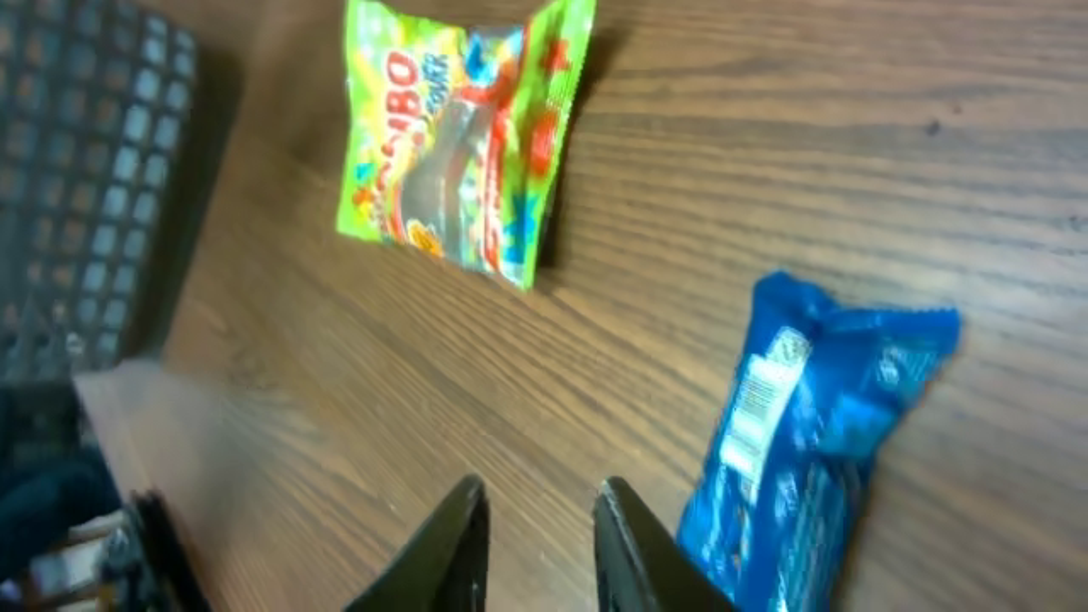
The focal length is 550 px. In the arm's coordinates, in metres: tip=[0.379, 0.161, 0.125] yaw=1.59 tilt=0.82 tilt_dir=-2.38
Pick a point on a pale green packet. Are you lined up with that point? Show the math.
Pale green packet: pixel (459, 92)
Going straight down, the gripper lands at: (733, 447)
Error right in the picture ≈ -0.114 m
Error up in the picture ≈ 0.155 m
Picture right, in the arm's axes = (cos(yaw), sin(yaw)) = (cos(1.59), sin(1.59)) = (-0.019, 1.000)
Picture up, in the arm's axes = (-sin(yaw), cos(yaw)) = (-1.000, -0.019)
Move = error right × picture right + error up × picture up = -0.114 × (-0.019, 1.000) + 0.155 × (-1.000, -0.019) = (-0.153, -0.117) m
New position = tip + move = (0.379, 0.161) + (-0.153, -0.117) = (0.226, 0.044) m
Length of the move = √((-0.153)² + (-0.117)²) = 0.193 m
Lined up (within 0.02 m)? 0.193 ≥ 0.02, so no
